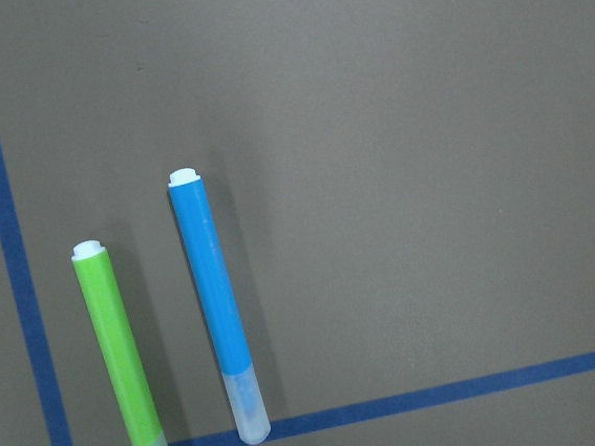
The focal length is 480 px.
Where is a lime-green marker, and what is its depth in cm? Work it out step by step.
Location: (92, 264)
Edges: (102, 351), (133, 341)
Apparent size = √((133 - 102)² + (351 - 341)²) = 33 px
True size ≈ 1.4 cm
Depth = focal length × true size / apparent size = 480 × 1.4 / 33 = 20.4 cm
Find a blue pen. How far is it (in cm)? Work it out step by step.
Location: (188, 196)
Edges: (204, 310), (234, 302)
Apparent size = √((234 - 204)² + (310 - 302)²) = 31 px
True size ≈ 1.5 cm
Depth = focal length × true size / apparent size = 480 × 1.5 / 31 = 23.2 cm
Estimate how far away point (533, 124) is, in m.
0.243
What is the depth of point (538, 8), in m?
0.239
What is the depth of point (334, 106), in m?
0.234
